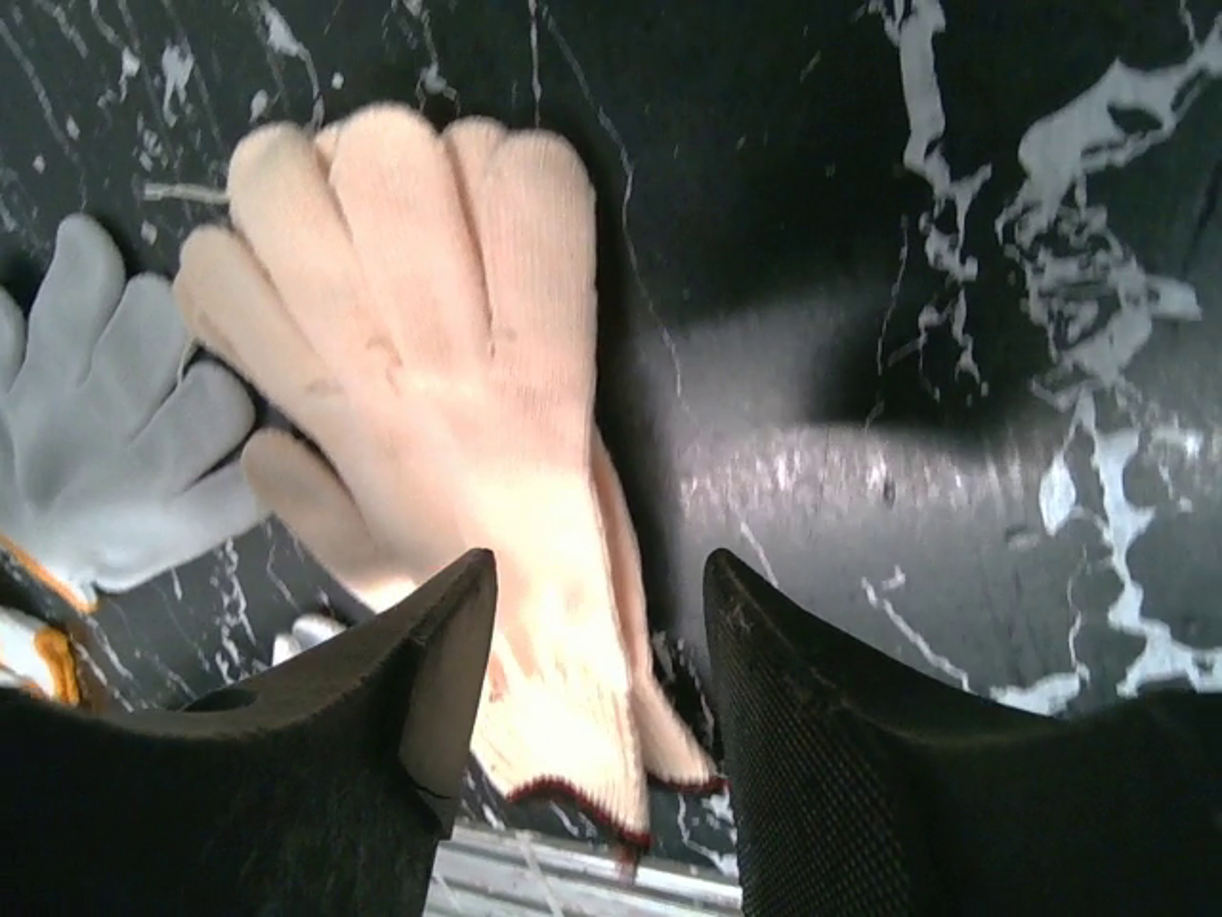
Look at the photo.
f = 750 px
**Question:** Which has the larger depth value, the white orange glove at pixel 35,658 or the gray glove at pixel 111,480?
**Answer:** the white orange glove

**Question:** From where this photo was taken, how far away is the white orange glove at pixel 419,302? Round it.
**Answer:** 18cm

